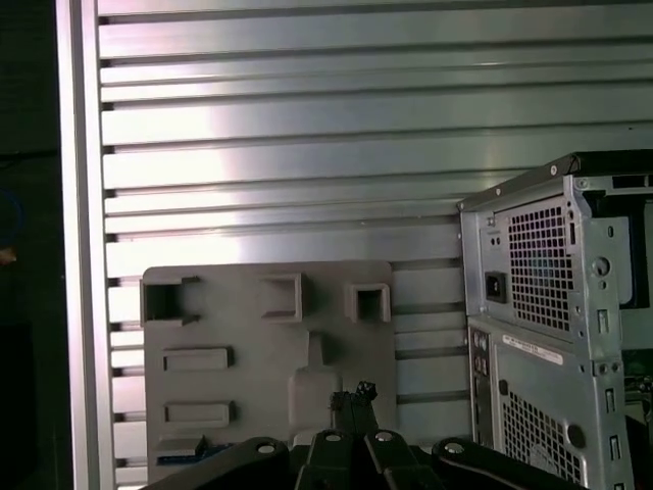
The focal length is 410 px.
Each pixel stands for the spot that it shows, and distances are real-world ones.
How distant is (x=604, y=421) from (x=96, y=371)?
372mm

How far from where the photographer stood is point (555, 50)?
0.370 metres

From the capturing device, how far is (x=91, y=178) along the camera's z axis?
358 mm

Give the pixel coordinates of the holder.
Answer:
(246, 348)

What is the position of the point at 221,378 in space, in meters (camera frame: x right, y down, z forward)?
(-0.089, 0.110, 0.348)

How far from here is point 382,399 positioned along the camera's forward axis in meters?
0.352

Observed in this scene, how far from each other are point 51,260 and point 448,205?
118.1cm

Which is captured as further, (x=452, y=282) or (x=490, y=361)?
(x=452, y=282)

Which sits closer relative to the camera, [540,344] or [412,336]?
[540,344]

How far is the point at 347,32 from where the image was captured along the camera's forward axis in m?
0.366

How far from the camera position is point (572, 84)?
37.0cm

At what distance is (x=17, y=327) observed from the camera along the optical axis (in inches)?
44.21

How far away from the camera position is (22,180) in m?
1.147

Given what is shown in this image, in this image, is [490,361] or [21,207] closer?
[490,361]

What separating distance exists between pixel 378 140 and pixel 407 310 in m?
0.156

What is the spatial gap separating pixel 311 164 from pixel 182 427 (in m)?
0.253

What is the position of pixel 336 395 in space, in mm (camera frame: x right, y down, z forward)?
(5, 61, 171)

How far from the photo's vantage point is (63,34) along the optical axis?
0.362 m
